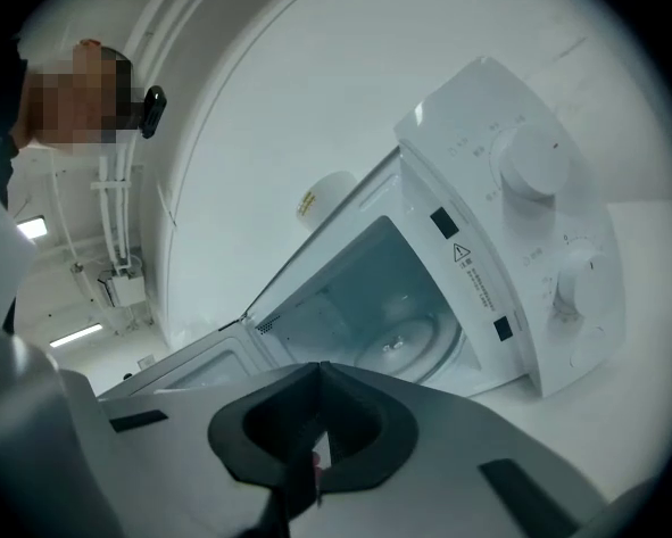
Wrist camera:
camera-nearest of the spot at (350, 212) and the spot at (229, 332) ... the spot at (350, 212)
straight-line distance the spot at (193, 168) to the spot at (421, 155) ... 48.5 inches
the spot at (421, 155) distance to camera ... 3.4 inches
